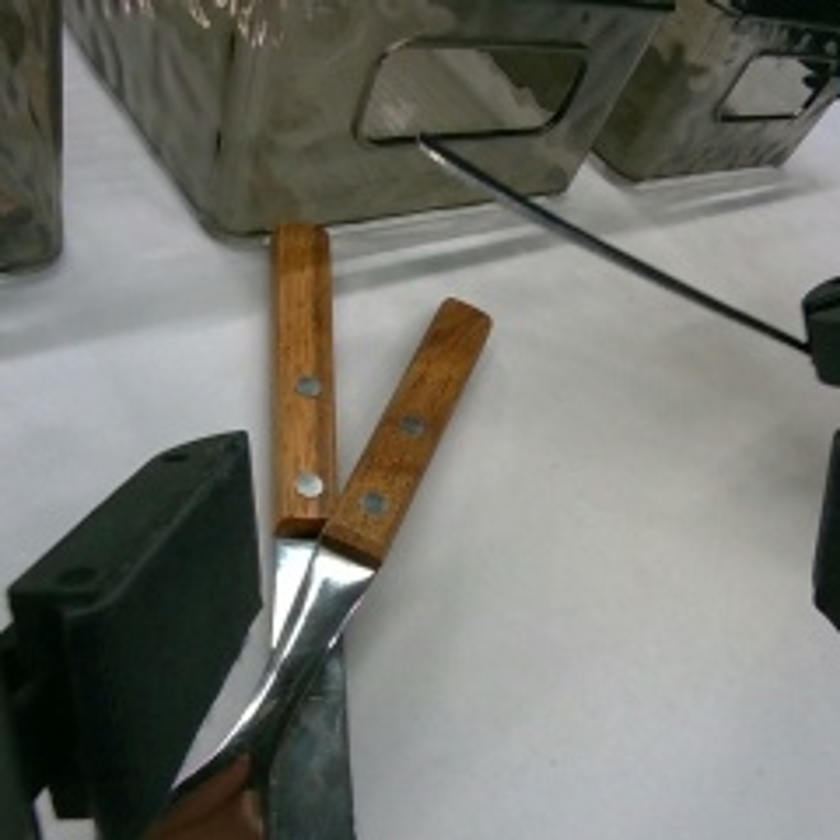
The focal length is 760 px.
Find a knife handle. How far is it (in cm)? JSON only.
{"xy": [400, 449], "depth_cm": 16.4}
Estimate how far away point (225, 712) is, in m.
0.13
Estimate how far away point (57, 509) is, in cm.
14.6
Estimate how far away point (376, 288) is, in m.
0.22
